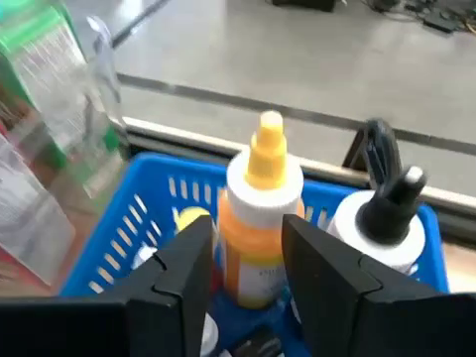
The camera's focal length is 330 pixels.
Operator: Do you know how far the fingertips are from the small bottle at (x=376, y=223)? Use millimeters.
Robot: Something like 39 mm.
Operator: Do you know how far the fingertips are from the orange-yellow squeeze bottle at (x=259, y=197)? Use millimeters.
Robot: Something like 12 mm.
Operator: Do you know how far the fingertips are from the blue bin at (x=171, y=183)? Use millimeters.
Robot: Something like 97 mm.
